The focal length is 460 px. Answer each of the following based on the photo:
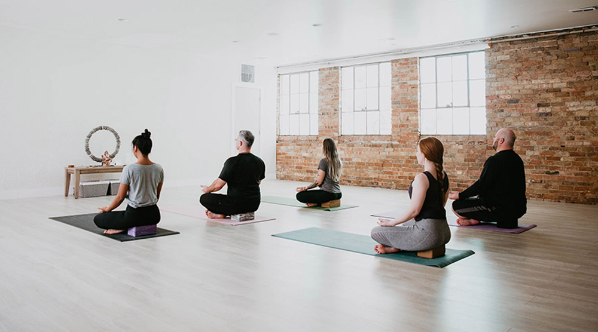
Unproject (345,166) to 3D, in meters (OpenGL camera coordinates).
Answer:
(1.03, -0.01, -10.12)

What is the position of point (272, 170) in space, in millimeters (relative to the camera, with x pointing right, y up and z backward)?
(-650, -112, -11500)

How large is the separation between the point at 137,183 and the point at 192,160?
581 centimetres

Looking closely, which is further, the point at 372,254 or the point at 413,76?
the point at 413,76

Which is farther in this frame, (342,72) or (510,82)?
(342,72)

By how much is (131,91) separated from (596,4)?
7670 mm

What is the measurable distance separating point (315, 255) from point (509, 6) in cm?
452

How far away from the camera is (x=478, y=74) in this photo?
8258 mm

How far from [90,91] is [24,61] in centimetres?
114

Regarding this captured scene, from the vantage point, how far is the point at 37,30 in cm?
754

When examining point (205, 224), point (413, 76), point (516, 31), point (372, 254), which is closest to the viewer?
point (372, 254)

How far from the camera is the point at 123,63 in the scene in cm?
869

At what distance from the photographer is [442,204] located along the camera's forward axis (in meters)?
3.54

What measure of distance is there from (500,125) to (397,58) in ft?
8.12

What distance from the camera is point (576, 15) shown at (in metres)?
6.48

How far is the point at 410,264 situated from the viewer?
349 cm

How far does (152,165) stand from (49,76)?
4696 mm

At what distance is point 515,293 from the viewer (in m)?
2.82

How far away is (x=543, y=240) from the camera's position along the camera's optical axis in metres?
4.46

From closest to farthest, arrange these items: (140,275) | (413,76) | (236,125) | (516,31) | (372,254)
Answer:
(140,275) < (372,254) < (516,31) < (413,76) < (236,125)

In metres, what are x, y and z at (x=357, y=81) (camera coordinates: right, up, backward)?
(1.28, 1.84, -9.98)

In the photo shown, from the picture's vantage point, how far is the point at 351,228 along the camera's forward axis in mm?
4984

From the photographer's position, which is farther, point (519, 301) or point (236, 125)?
point (236, 125)
